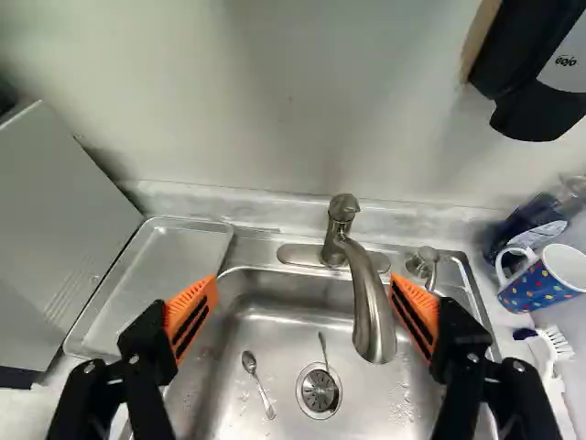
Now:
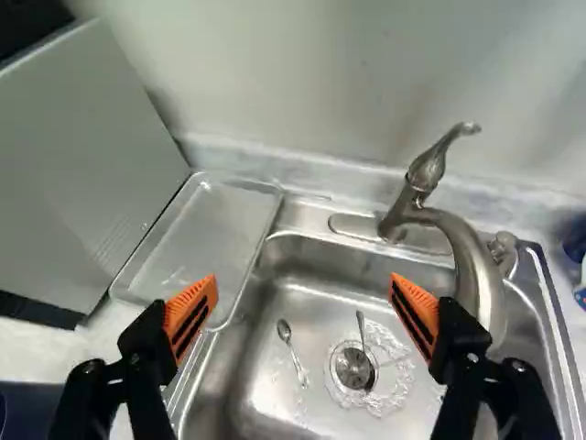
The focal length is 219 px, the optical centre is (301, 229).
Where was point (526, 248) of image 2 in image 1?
[452, 258]
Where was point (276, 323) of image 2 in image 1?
[241, 355]
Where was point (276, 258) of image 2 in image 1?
[234, 291]
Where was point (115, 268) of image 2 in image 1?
[68, 323]
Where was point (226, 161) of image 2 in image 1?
[178, 205]
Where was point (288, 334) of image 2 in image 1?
[253, 365]
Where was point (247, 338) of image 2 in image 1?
[211, 376]
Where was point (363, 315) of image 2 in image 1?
[325, 336]
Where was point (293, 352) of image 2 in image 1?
[258, 382]
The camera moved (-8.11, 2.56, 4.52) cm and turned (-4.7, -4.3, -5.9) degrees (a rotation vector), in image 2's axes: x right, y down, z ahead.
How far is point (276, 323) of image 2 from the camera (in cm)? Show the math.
Match in image 1: (241, 355)
Lens distortion: small
Without the rotation = (241, 355) rotated by (4.7, 4.3, 5.9) degrees = (249, 325)
Parallax in x = 249 - 276 = -27 px
Pixels from centre = 249 - 301 = -52 px
Depth = (focal length * move right - pixels from centre * move ahead) / parallax = (219 * (-8.11) - (-52) * 4.52) / (-27) = (-1776.09 - (-235.04)) / (-27) = -1541.05 / (-27) = 57.1 cm
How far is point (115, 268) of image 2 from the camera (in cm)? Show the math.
Match in image 1: (68, 323)
Lens distortion: too large to triangulate
Depth ≈ 39.1 cm
